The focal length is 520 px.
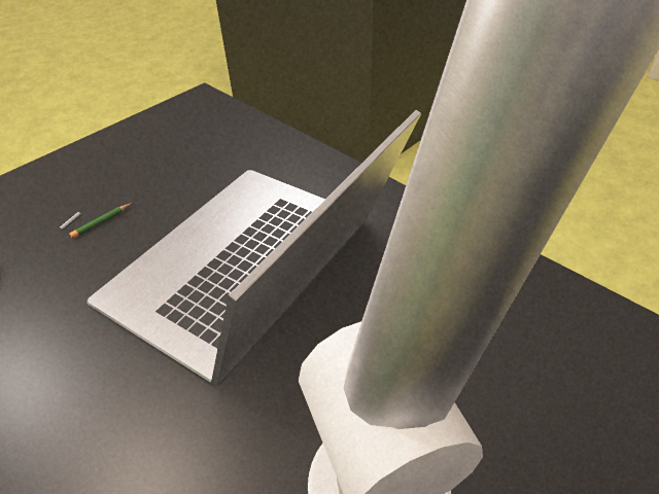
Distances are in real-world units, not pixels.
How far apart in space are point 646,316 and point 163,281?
0.620 meters

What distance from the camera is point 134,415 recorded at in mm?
579

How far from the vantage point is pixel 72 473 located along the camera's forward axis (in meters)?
0.535

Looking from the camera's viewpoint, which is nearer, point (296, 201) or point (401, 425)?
point (401, 425)

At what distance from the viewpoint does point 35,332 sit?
664 mm

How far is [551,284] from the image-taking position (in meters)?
0.694

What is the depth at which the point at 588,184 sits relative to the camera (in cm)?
182.3

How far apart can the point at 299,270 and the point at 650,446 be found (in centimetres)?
40.5

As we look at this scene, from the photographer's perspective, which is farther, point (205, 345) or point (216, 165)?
point (216, 165)

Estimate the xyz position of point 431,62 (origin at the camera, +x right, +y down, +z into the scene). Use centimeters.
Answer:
(35.8, -64.6, 183.6)

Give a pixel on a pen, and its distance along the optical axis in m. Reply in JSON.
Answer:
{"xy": [98, 220], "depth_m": 0.802}

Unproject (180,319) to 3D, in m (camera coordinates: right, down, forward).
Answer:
(-0.186, 0.091, 0.656)

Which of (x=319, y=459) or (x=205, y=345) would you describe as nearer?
(x=319, y=459)

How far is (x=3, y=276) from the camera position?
2.414ft

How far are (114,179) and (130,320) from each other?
331 mm

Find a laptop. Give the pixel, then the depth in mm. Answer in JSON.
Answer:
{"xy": [226, 249], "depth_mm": 743}

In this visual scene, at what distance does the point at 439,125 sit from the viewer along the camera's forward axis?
0.233 m

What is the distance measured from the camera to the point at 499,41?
195mm

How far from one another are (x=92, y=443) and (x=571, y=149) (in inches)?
21.70
